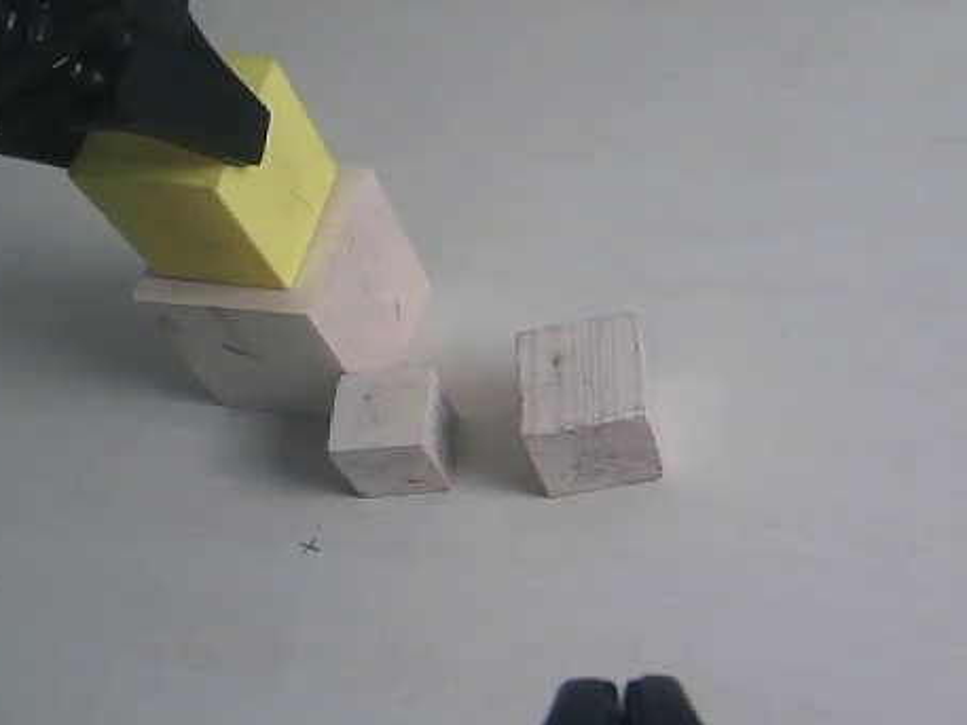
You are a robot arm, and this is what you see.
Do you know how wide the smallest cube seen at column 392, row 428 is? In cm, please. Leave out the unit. 5.3
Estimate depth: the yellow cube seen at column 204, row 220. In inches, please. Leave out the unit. 14.9
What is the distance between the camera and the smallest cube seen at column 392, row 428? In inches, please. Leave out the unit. 16.3
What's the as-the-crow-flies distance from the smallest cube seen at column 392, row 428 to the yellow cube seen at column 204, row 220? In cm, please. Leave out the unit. 10.1
